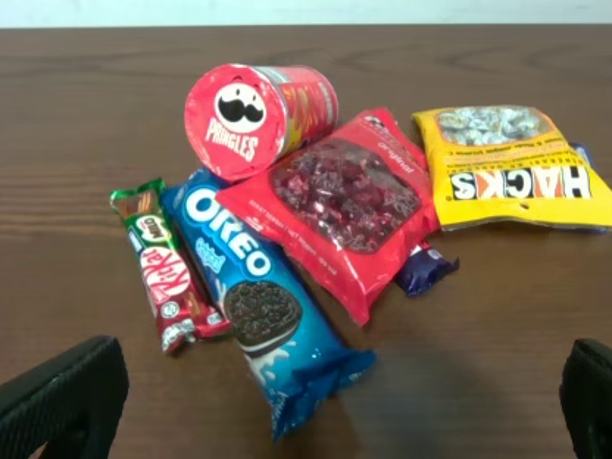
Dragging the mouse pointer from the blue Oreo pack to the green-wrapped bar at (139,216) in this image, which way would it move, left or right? left
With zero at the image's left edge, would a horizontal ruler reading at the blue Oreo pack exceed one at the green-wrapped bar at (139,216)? yes
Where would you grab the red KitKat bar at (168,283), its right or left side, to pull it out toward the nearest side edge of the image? left
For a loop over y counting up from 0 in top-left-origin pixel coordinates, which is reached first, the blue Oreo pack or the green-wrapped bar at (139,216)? the green-wrapped bar
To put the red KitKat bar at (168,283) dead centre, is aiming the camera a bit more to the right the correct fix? no
